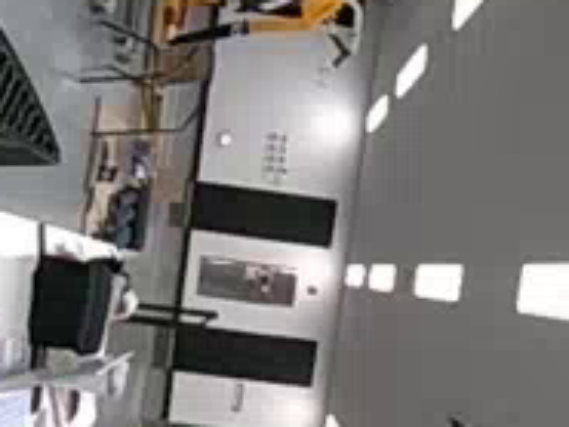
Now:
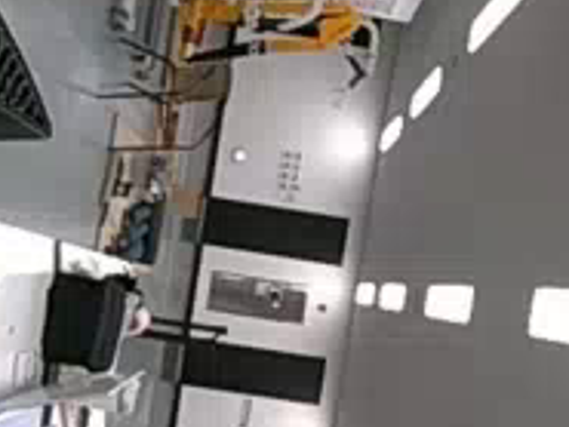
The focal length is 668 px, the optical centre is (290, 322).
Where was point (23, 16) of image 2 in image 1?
[8, 4]
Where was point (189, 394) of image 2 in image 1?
[180, 380]
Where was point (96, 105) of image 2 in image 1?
[79, 91]
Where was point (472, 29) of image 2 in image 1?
[456, 4]
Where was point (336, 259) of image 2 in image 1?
[325, 241]
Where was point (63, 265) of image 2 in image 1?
[47, 248]
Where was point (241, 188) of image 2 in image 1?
[227, 173]
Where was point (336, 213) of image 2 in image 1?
[324, 195]
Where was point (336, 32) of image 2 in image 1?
[319, 11]
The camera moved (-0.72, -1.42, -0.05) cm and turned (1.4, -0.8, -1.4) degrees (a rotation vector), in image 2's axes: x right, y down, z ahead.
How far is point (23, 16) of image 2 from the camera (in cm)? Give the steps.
Match in image 1: (8, 4)
Lens distortion: small
With the camera's turn undone = (8, 4) rotated by (-1.4, 0.8, 1.4) degrees = (30, 19)
Shift in x = 30 - 23 = 7 px, too small to triangulate
Depth by eye ≈ 292.0 cm
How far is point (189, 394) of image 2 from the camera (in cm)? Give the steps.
Match in image 1: (180, 380)
Lens distortion: small
With the camera's turn undone = (180, 380) rotated by (-1.4, 0.8, 1.4) degrees = (188, 394)
Shift in x = 188 - 189 = -1 px, too small to triangulate
Depth by eye ≈ 854.5 cm
